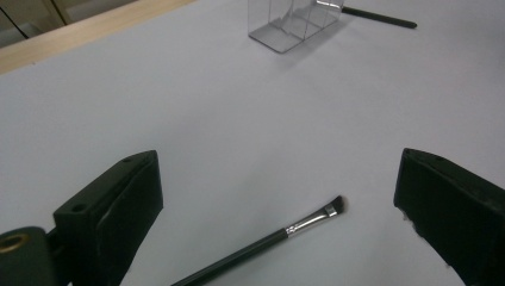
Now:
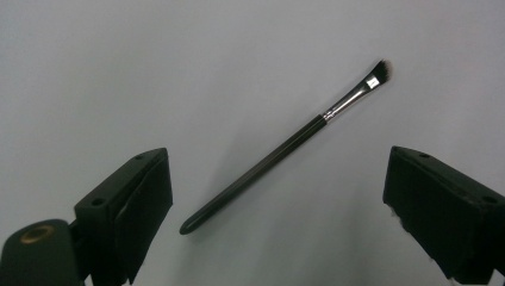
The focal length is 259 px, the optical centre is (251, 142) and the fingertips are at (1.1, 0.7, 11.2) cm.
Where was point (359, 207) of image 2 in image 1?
out of view
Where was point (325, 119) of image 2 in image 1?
[287, 233]
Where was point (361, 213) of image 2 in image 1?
out of view
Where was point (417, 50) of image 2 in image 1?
[369, 194]
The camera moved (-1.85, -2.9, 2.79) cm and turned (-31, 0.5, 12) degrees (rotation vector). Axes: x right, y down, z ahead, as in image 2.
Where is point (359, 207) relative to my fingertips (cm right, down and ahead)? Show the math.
Match in image 1: out of view, so can't triangulate
Estimated depth ≈ 14.8 cm
Right of the camera = (x - centre x) * depth / focal length = (359 - 251) * 14.8 / 259 = 6.2 cm
Down from the camera = (y - centre y) * depth / focal length = (207 - 142) * 14.8 / 259 = 3.7 cm
From the fingertips = (right, down, depth) - fingertips = (6.2, 3.7, 14.8) - (1.1, 0.7, 11.2) = (5.1, 3.0, 3.6) cm
Would closing now pinch that exact spot? no
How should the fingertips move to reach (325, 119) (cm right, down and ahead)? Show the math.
Match in image 1: (287, 233)
Lens distortion: small
With the camera's turn undone = (287, 233) rotated by (31, -0.5, -12) degrees = (287, 81)
Shift in x = 287 - 325 = -38 px
Pixels from centre = 287 - 251 = 36 px
Depth = (focal length * move right - pixels from centre * move ahead) / shift = (259 * (-1.85) - 36 * 2.79) / (-38) = (-479.15 - 100.44) / (-38) = -579.59 / (-38) = 15.3 cm
Right of the camera = (x - centre x) * depth / focal length = (325 - 251) * 15.3 / 259 = 4.4 cm
Down from the camera = (y - centre y) * depth / focal length = (119 - 142) * 15.3 / 259 = -1.4 cm
From the fingertips = (right, down, depth) - fingertips = (4.4, -1.4, 15.3) - (1.1, 0.7, 11.2) = (3.3, -2.1, 4.1) cm
Would closing now pinch that exact spot? no
